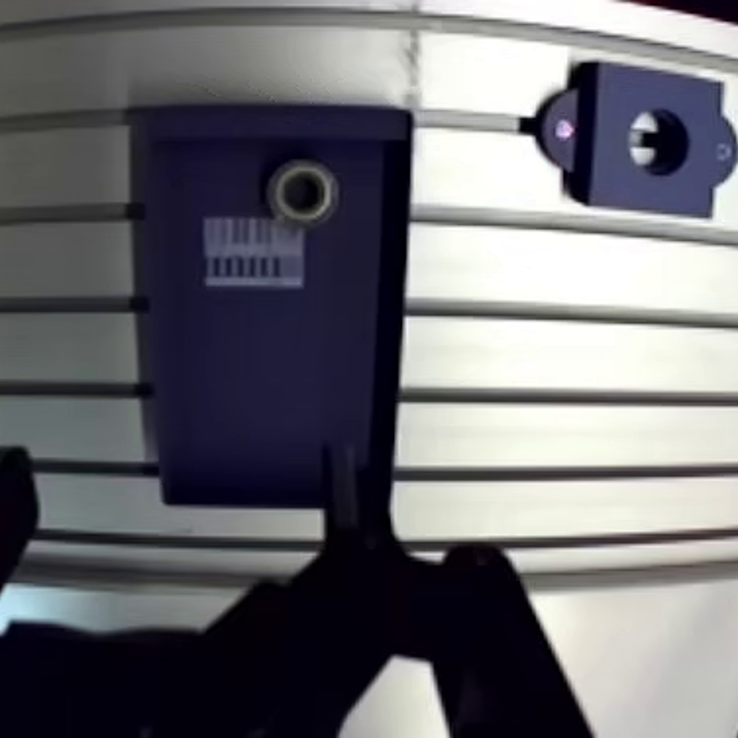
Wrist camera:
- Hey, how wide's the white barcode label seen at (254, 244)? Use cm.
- Something like 3.5cm.
